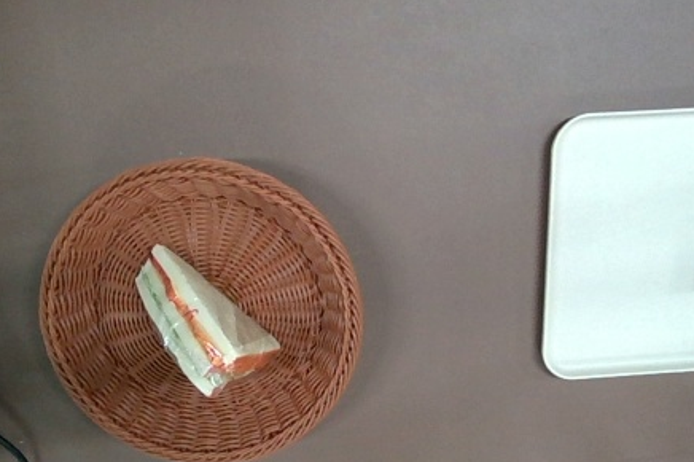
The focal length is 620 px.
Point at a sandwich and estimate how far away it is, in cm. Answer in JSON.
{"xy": [201, 321], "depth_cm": 51.6}
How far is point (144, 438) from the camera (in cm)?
60.0
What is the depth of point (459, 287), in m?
0.61
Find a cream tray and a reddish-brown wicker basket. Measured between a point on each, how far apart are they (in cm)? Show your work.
Cream tray: pixel (631, 281), depth: about 61.6 cm
Reddish-brown wicker basket: pixel (105, 352), depth: about 60.6 cm
Offset across the image: about 52.7 cm
Depth offset = 61.6 - 60.6 = 1.0 cm
Total distance = sqrt(offset across the image^2 + depth offset^2) = sqrt(52.7^2 + 1.0^2) = 52.7 cm
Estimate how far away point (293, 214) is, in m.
0.55
